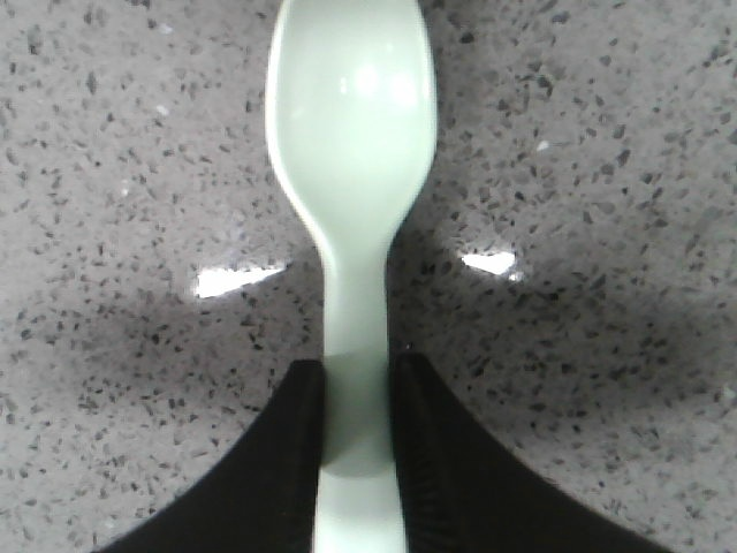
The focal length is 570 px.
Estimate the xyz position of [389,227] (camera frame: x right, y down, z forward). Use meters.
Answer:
(0.007, -0.005, 0.117)

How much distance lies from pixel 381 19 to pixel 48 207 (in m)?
0.08

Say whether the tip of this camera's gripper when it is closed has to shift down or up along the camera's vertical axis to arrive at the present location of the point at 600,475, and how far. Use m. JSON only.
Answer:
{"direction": "down", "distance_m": 0.021}

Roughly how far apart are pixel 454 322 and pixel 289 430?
0.05 m

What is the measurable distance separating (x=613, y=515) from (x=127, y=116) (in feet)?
0.46

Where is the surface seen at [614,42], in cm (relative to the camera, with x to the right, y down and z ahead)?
(5.1, -4.1, 11.4)

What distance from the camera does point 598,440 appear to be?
0.422ft

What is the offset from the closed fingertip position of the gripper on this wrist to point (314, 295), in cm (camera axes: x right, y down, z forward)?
(-0.9, -2.0, 0.5)

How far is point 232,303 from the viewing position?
0.13 metres

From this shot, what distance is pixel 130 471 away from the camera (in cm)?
13.6

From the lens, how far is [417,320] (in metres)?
0.12

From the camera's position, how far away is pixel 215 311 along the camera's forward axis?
0.416 feet

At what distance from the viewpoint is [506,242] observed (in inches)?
4.79

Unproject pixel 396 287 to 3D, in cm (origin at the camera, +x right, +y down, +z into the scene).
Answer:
(0.9, 0.8, 12.4)

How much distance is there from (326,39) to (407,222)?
40 mm

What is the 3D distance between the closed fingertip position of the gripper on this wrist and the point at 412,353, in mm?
15

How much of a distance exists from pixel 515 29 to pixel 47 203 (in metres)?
0.10

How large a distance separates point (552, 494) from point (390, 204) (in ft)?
0.20

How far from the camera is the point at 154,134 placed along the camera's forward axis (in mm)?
121

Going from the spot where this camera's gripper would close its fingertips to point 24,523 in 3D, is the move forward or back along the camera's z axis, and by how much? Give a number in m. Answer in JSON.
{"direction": "forward", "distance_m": 0.019}

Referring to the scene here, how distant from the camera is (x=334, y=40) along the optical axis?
0.361 ft

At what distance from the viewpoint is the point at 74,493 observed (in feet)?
0.45
